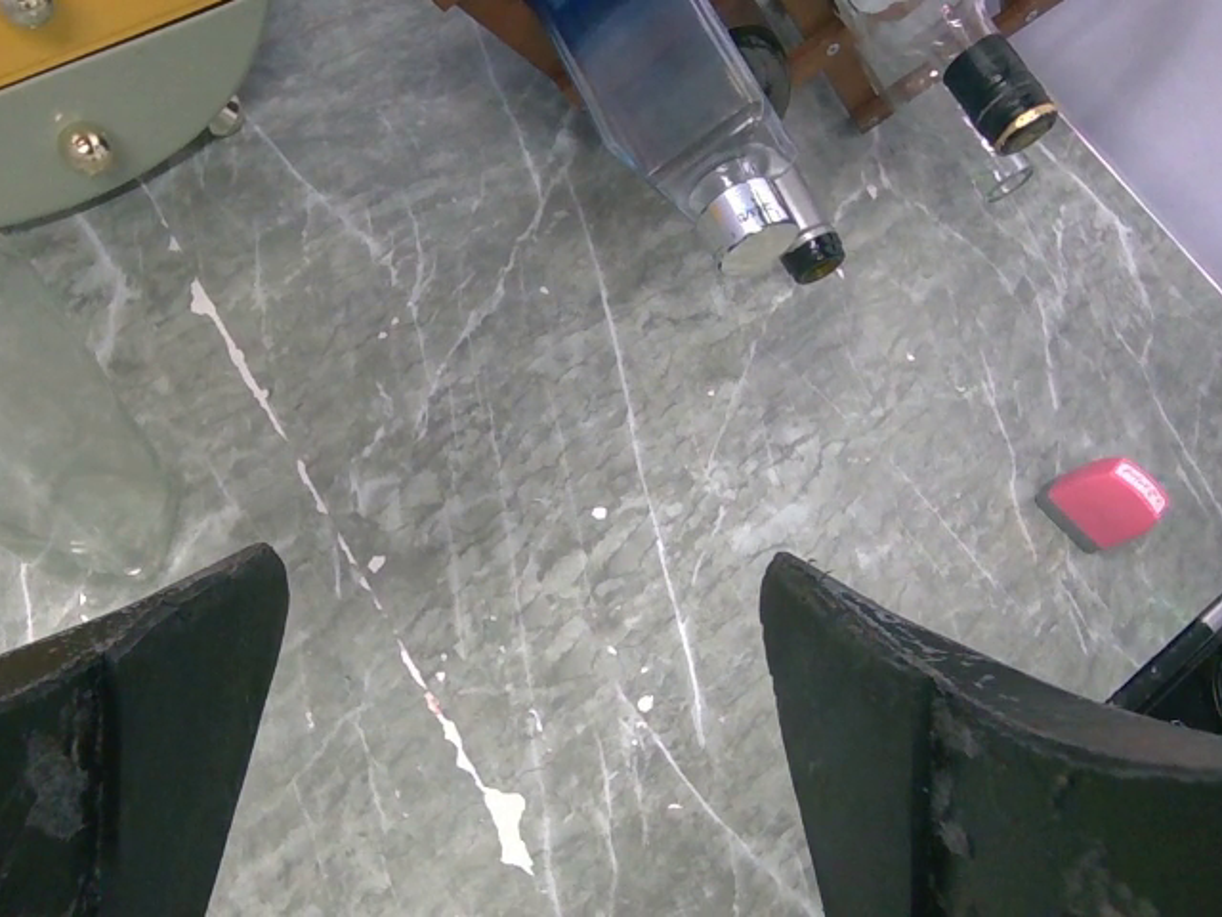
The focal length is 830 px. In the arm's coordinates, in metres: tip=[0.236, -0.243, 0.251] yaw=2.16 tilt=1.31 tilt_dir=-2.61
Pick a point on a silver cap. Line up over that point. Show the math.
Silver cap: at (745, 224)
Spot straight below the gripper: (424, 718)
Gap right in the picture ≈ 0.095 m
Gap up in the picture ≈ 0.160 m
Picture right, in the arm's axes = (cos(yaw), sin(yaw)) = (cos(2.16), sin(2.16)) = (-0.556, 0.831)
Picture up, in the arm's axes = (-sin(yaw), cos(yaw)) = (-0.831, -0.556)
Move = gap right * picture right + gap up * picture up = 0.095 * (-0.556, 0.831) + 0.160 * (-0.831, -0.556) = (-0.186, -0.010) m
New position = tip + move = (0.236, -0.243) + (-0.186, -0.010) = (0.050, -0.253) m
Distance to move = sqrt((-0.186)^2 + (-0.010)^2) = 0.186 m
Lined up before the move (within 0.02 m)? 0.186 >= 0.02, so no
